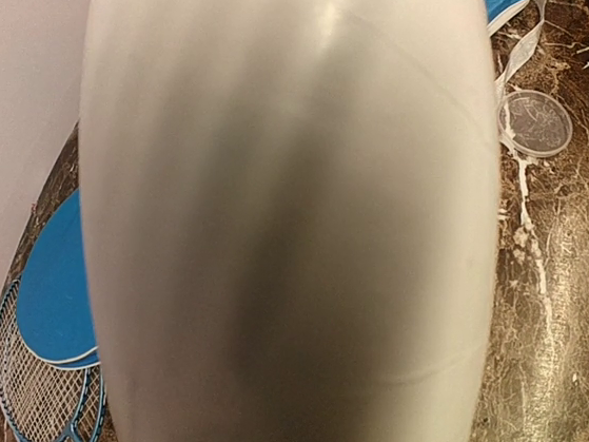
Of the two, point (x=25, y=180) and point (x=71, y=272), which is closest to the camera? point (x=71, y=272)
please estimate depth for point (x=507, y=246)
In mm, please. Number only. 220
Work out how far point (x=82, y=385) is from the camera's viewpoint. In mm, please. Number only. 282
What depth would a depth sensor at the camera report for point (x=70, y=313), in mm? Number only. 283
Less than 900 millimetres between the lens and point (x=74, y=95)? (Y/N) Y.
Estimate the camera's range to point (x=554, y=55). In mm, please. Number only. 261
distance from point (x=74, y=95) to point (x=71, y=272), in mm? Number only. 379
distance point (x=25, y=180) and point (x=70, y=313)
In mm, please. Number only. 326
